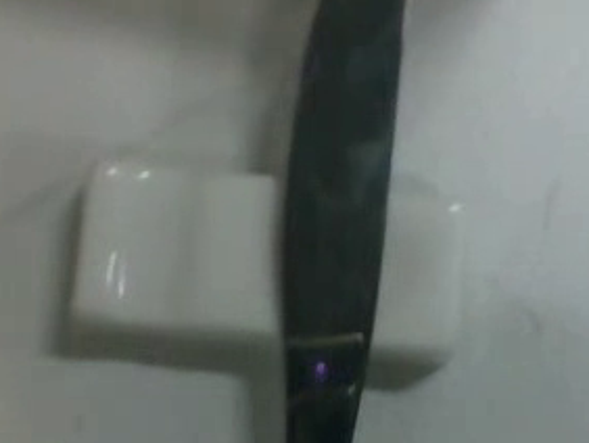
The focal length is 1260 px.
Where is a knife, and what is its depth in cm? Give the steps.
Location: (337, 187)
Edges: (282, 302), (374, 310)
Size in the image = √((374 - 282)² + (310 - 302)²) = 92 px
Actual size ≈ 1.6 cm
Depth = focal length · actual size / size in the image = 1260 · 1.6 / 92 = 21.9 cm
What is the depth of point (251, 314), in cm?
22.6
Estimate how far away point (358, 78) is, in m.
0.224
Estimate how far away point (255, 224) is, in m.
0.227
